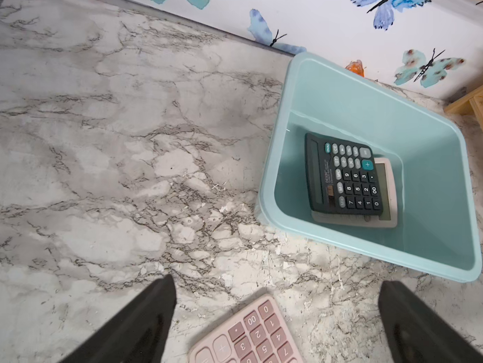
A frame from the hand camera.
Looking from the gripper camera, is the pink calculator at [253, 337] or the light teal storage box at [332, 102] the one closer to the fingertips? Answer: pink calculator
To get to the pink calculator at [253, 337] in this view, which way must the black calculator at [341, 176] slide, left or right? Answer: left
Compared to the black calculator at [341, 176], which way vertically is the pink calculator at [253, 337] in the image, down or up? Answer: down
